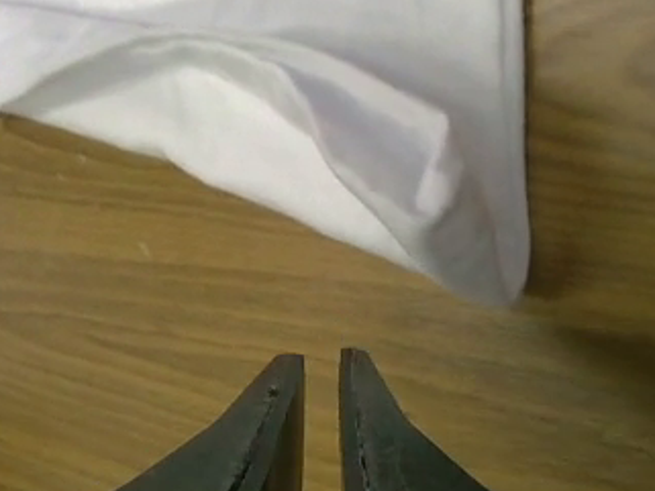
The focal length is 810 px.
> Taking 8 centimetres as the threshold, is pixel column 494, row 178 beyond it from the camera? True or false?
True.
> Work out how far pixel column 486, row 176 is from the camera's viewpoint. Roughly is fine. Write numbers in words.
Fifteen centimetres.
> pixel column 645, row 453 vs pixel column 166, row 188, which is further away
Pixel column 166, row 188.
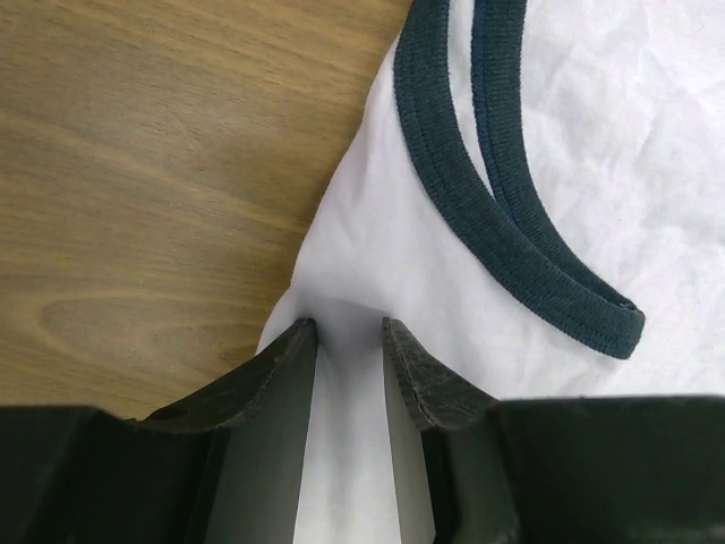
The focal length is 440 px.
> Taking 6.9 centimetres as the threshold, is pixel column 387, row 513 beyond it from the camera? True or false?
True.
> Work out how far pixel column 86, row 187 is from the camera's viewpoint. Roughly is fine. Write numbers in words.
Thirteen centimetres.
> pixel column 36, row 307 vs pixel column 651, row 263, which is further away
Pixel column 651, row 263.
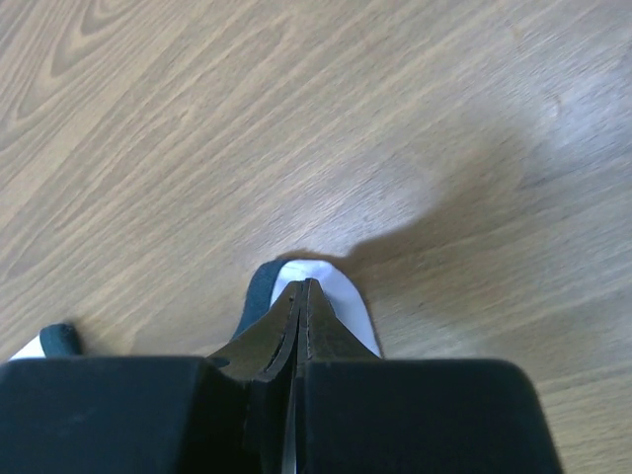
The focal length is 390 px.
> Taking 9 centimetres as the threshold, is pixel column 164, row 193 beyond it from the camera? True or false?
True.
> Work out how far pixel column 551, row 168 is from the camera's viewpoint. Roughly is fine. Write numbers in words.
Fourteen centimetres.
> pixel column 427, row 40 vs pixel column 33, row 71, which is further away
Pixel column 33, row 71.
